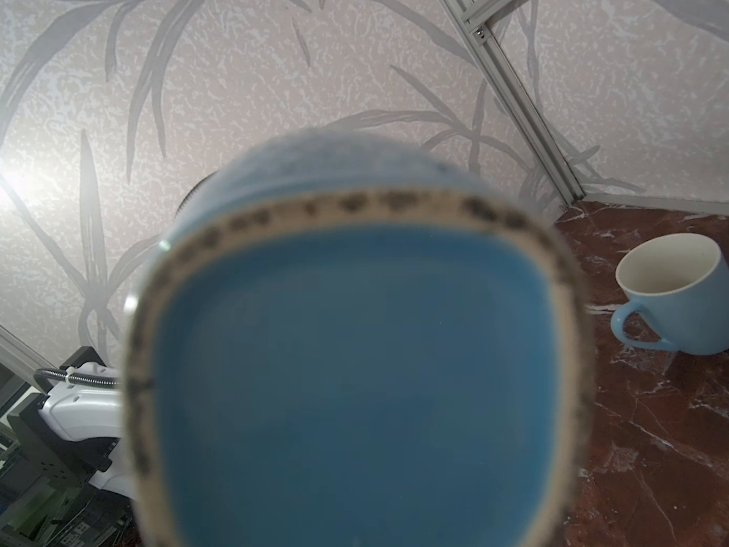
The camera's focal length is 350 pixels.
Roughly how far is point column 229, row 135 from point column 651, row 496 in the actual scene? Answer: Approximately 73.1 centimeters.
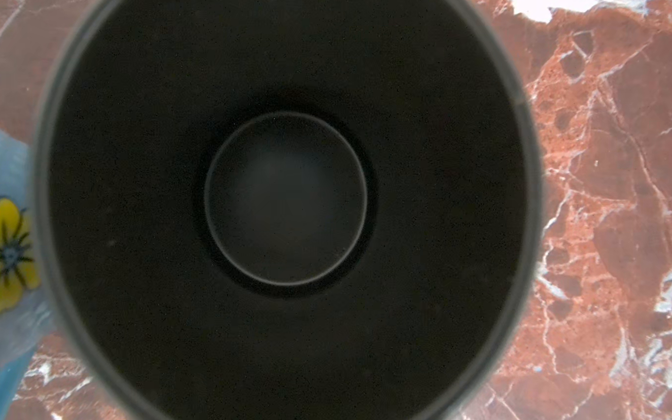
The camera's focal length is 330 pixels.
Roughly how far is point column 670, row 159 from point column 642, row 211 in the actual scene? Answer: Approximately 2.6 centimeters.
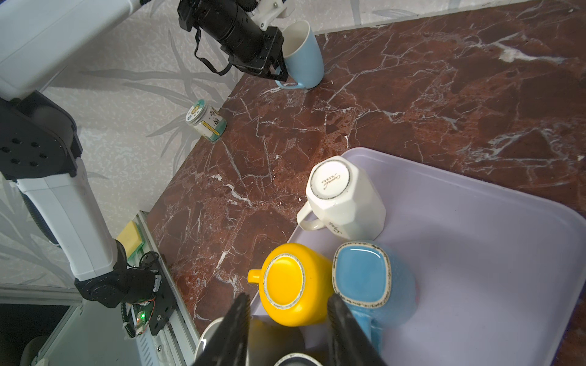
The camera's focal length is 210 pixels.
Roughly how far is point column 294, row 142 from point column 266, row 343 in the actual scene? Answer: Approximately 33.8 centimeters.
